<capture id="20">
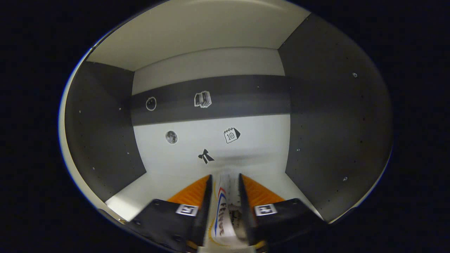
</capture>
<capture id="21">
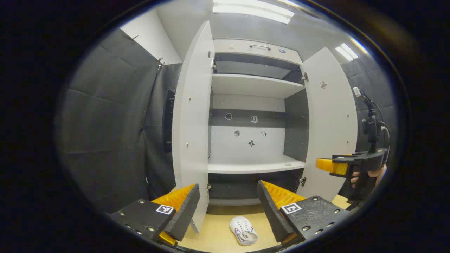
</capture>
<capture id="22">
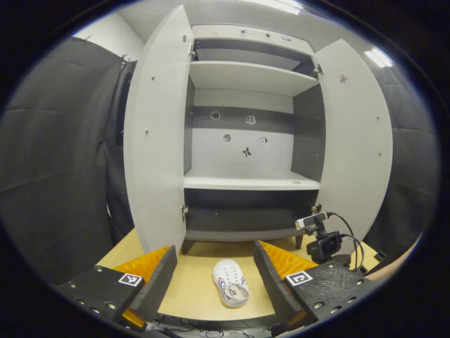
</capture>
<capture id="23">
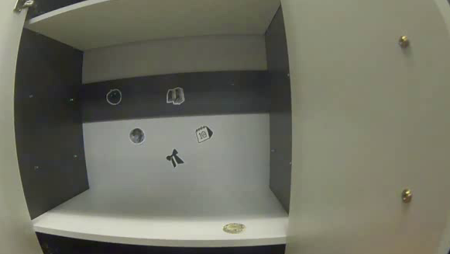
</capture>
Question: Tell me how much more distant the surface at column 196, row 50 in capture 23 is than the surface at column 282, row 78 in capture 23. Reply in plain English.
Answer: Just about 153mm.

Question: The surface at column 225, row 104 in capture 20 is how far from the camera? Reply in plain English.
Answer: I'd say 269mm.

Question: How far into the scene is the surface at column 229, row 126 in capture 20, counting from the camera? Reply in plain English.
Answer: About 277mm.

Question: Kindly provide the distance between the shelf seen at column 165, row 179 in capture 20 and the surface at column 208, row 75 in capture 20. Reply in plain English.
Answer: 375mm or so.

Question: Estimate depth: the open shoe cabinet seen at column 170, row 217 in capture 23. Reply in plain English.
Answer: That's 418mm.

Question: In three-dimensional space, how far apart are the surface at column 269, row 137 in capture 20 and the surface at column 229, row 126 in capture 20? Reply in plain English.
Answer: Looks like 108mm.

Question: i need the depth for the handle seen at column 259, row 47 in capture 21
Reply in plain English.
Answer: I'd say 453mm.

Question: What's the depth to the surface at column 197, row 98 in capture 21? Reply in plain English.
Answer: It's about 251mm away.

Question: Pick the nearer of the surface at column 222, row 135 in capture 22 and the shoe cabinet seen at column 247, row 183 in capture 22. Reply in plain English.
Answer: It looks like the shoe cabinet seen at column 247, row 183 in capture 22 is nearer.

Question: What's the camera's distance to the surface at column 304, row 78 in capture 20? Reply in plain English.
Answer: Somewhere near 169mm.

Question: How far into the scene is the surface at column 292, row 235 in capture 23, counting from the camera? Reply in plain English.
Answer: It's roughly 298mm from the lens.

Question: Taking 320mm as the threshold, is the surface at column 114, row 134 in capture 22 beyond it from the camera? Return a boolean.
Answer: True

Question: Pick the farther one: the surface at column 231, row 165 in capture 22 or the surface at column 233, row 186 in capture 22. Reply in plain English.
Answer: Farther: the surface at column 231, row 165 in capture 22

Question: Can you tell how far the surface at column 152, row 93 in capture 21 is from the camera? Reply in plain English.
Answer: Somewhere near 746mm.

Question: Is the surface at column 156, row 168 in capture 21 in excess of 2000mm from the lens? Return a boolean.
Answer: False

